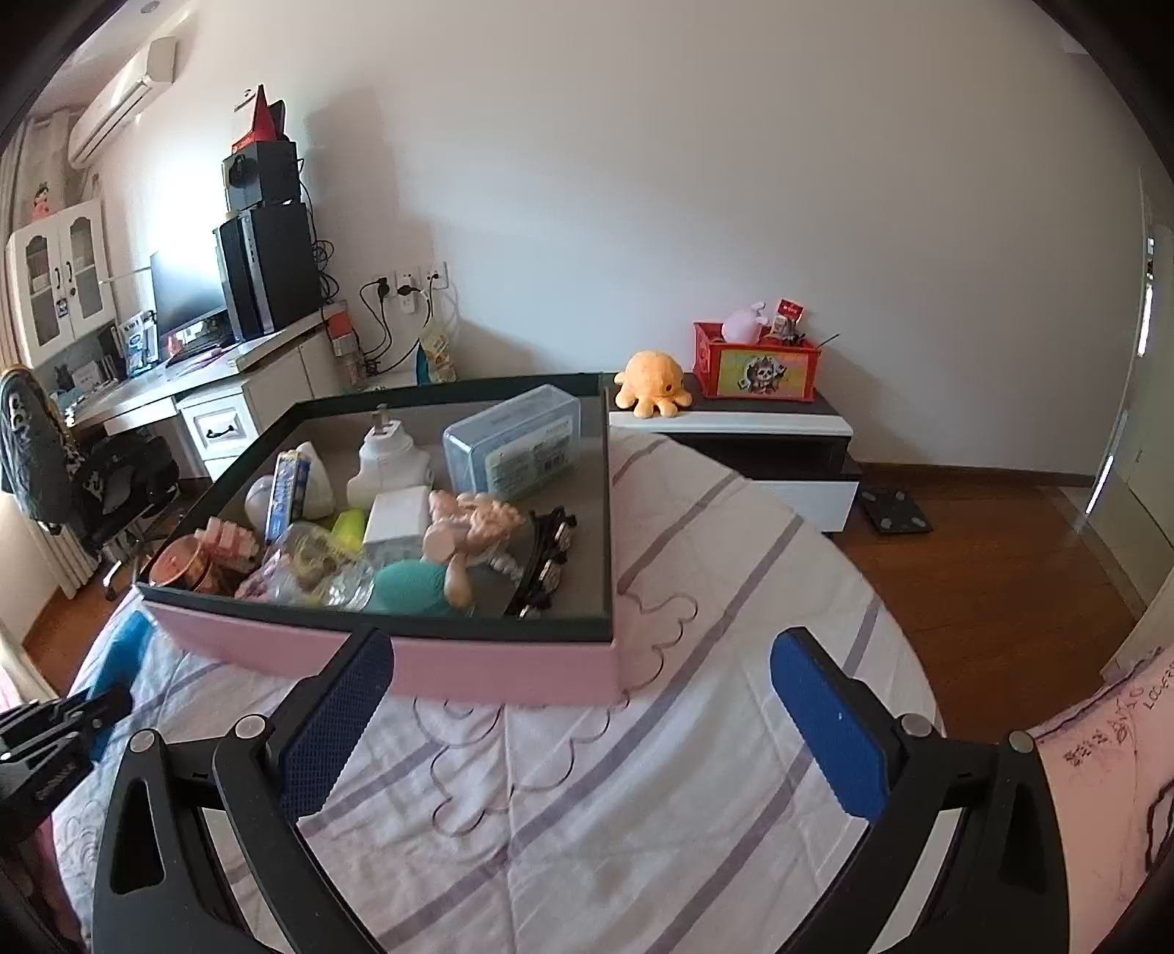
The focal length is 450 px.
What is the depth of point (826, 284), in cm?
111.3
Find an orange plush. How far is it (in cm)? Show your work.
Position in the image: (651, 382)
Endpoints: (650, 350), (654, 416)
Span in pixels = √((654 − 650)² + (416 − 350)²) = 66 px
True span ≈ 16.5 cm
Distance = focal length × true span ÷ span in pixels = 450 × 16.5 ÷ 66 = 112.5 cm
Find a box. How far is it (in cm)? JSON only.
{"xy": [441, 657], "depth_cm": 16.1}
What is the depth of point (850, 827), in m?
0.12
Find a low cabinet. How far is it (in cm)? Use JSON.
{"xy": [764, 426], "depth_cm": 102.4}
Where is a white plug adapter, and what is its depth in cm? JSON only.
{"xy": [386, 459], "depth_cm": 27.0}
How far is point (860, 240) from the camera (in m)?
1.01
